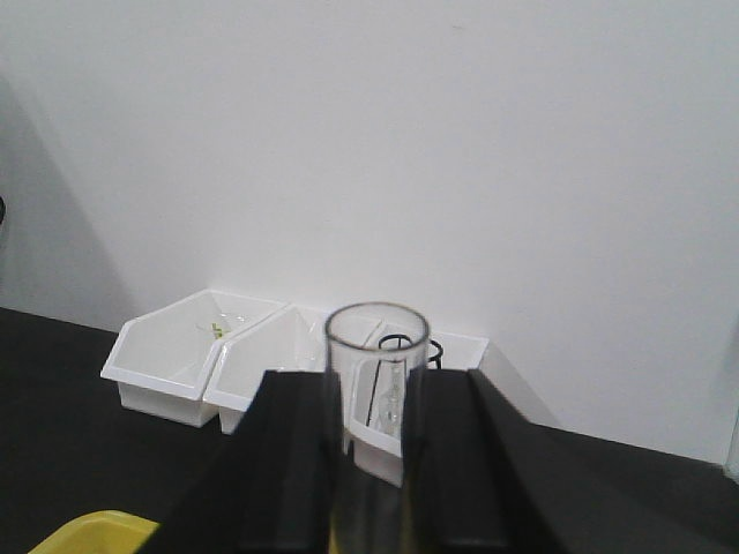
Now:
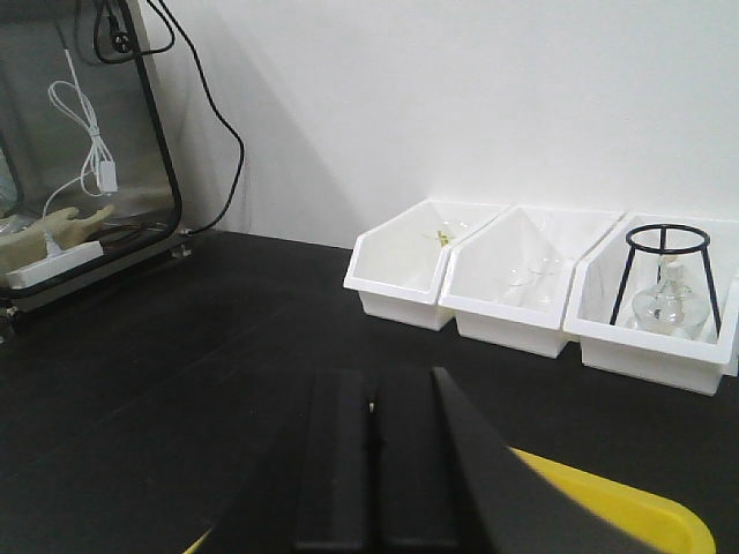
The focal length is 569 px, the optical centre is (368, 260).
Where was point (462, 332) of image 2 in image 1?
[224, 430]
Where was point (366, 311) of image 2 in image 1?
[123, 403]
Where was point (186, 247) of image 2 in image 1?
out of view
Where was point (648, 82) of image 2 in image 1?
[405, 213]
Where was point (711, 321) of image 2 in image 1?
hidden
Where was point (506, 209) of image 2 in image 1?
[282, 307]
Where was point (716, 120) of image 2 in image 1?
[454, 252]
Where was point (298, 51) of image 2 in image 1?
[86, 123]
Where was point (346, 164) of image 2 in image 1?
[125, 244]
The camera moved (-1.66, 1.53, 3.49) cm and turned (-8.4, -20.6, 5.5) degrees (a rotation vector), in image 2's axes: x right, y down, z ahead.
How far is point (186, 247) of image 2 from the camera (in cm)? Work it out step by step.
Same point in image 1: out of view, so can't triangulate
Depth ≈ 123.3 cm
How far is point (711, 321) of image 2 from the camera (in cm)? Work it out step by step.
Same point in image 1: hidden, so can't triangulate
Depth ≈ 62.1 cm
